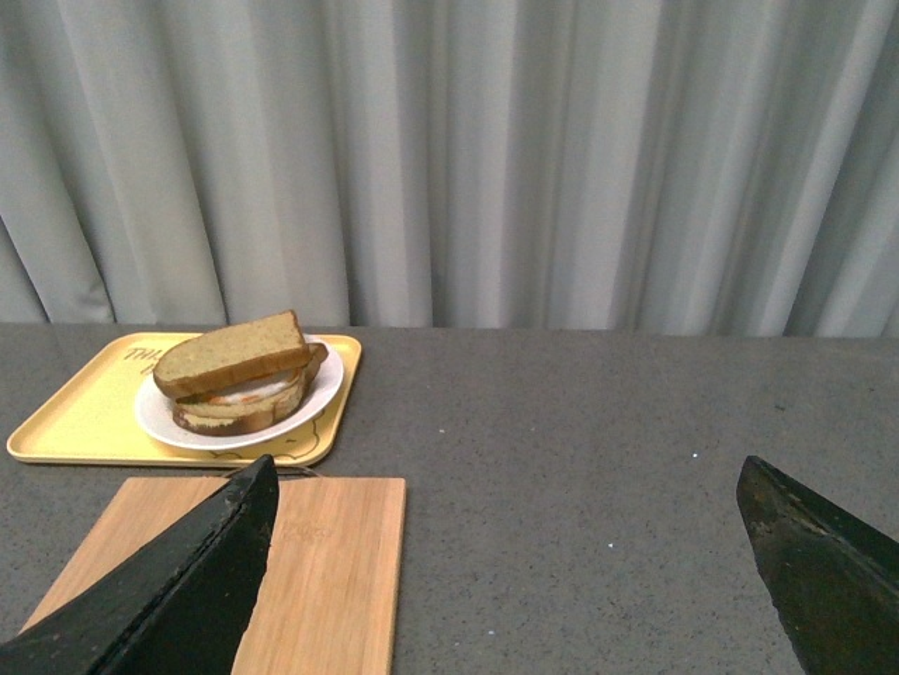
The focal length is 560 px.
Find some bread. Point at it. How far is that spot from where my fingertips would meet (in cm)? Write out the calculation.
Where the fingertips would meet: at (494, 470), depth ~ 10.0 cm
Bread: at (232, 355), depth ~ 52.1 cm
Ahead = object depth - fingertip depth = 52.1 - 10.0 = 42.1 cm
Right of the fingertips ~ -21.1 cm
Down from the fingertips ~ -1.3 cm
Straight-line distance = sqrt(ahead**2 + right**2 + down**2) = sqrt(42.1**2 + (-21.1)**2 + (-1.3)**2) = 47.1 cm
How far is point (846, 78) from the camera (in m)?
0.572
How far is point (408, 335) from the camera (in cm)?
73.2
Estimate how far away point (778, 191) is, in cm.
66.4
